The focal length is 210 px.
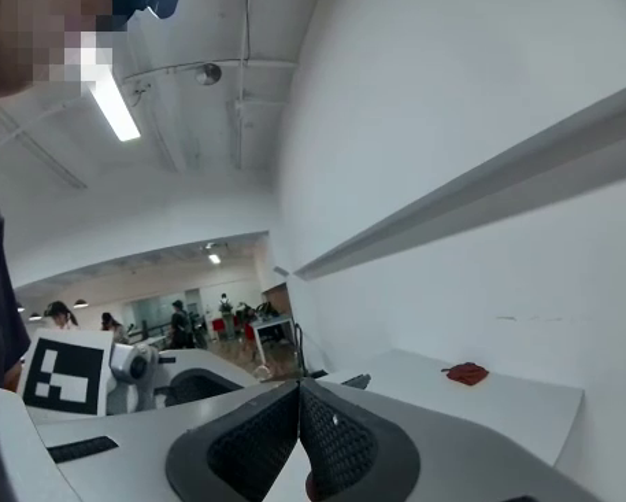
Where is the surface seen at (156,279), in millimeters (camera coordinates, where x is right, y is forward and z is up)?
(-3691, 4084, -578)

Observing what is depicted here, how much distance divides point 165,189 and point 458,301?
2.677 meters

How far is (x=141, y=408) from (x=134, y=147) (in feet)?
8.236

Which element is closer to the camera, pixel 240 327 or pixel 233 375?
pixel 233 375

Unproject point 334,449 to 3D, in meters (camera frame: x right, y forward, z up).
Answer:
(0.011, 0.064, -0.082)

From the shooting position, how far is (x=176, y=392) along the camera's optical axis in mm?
121

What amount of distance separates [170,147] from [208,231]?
93.7cm

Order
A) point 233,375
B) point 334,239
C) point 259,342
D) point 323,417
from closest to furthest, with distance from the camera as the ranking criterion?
point 323,417 < point 233,375 < point 334,239 < point 259,342

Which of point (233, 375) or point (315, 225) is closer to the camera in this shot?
point (233, 375)

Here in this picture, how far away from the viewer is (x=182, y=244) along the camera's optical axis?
1.957 m

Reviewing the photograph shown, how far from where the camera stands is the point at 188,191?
204.8 centimetres

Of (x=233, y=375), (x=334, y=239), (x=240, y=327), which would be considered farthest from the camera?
(x=240, y=327)

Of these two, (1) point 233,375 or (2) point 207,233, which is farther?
(2) point 207,233

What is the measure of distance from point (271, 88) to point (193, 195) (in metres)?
1.360

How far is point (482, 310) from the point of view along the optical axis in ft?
2.095

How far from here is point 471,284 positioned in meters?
0.682

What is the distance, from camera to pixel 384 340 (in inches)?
48.47

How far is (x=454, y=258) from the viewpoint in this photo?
74.9 cm

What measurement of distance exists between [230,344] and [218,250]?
2.304m

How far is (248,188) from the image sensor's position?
90.22 inches

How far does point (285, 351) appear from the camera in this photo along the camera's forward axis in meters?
3.569

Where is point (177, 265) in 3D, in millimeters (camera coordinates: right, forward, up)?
(-3200, 4296, -272)

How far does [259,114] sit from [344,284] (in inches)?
62.87
